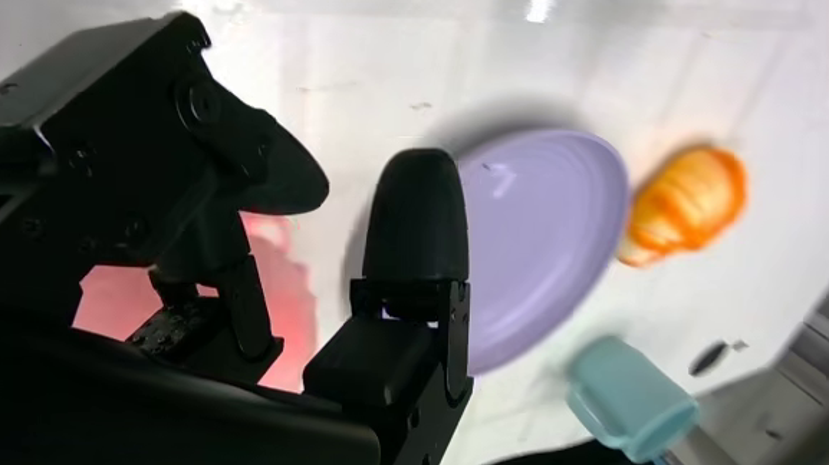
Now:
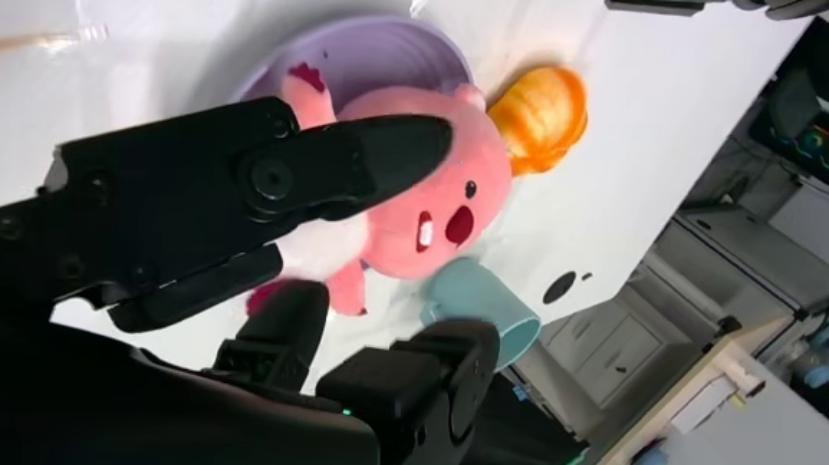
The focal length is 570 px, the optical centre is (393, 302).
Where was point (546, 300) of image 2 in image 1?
[693, 372]
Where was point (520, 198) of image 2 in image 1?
[669, 278]
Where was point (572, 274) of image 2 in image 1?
[721, 343]
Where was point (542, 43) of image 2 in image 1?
[692, 127]
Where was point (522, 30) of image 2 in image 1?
[673, 119]
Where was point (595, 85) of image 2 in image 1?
[751, 159]
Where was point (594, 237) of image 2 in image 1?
[747, 306]
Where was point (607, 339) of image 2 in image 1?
[753, 400]
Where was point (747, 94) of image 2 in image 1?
out of view
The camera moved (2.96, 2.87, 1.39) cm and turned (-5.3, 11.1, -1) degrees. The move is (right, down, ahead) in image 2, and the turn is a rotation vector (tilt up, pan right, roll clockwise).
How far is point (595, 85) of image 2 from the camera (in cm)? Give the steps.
In image 1: (751, 159)
Lens distortion: small
Without the rotation = (751, 159) rotated by (5.3, -11.1, 1) degrees = (622, 123)
Shift in y = 123 - 85 = 38 px
Pixels from centre = 123 - 302 = -179 px
Depth = (focal length · move down - pixels from centre · move ahead) / shift = (570 · 2.87 - (-179) · 1.39) / 38 = (1635.9 - (-248.81)) / 38 = 1884.71 / 38 = 49.6 cm
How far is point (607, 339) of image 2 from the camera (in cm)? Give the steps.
In image 1: (753, 400)
Lens distortion: small
Without the rotation = (753, 400) rotated by (5.3, -11.1, 1) degrees = (610, 344)
Shift in y = 344 - 339 = 5 px, too small to triangulate
Depth ≈ 218.9 cm
